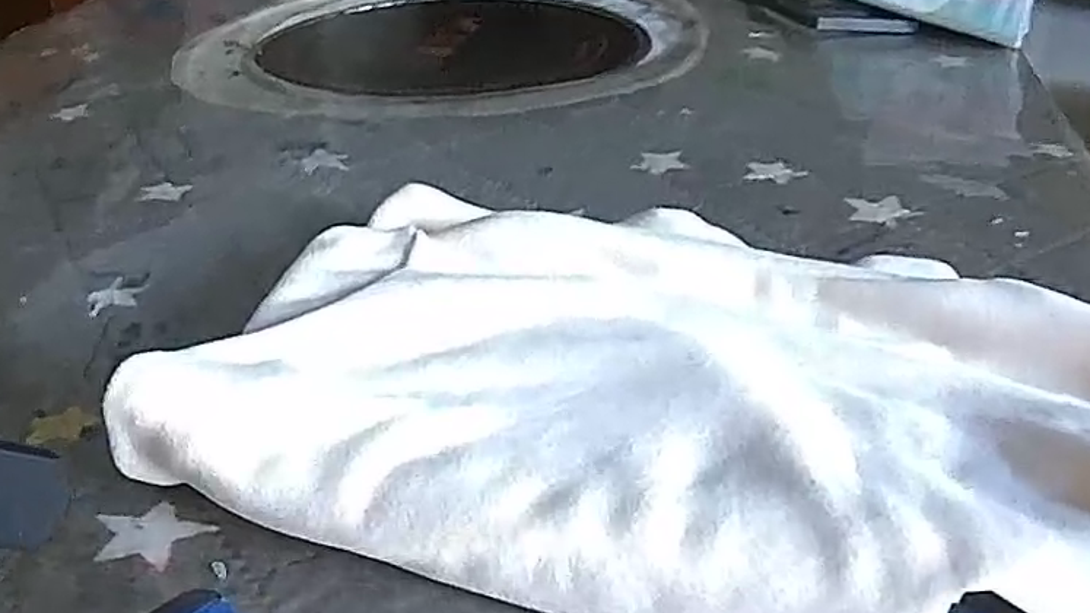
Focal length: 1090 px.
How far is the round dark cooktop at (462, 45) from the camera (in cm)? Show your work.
Actual span ~ 23.0 cm
Opposite edges: (256, 59), (645, 33)
Span in pixels = sqrt((645 - 256)**2 + (59 - 33)**2) = 390 px
Distance = focal length * actual span / span in pixels = 1090 * 23.0 / 390 = 64.3 cm
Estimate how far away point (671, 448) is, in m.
0.239
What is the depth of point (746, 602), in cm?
20.5
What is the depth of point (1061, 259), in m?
0.372
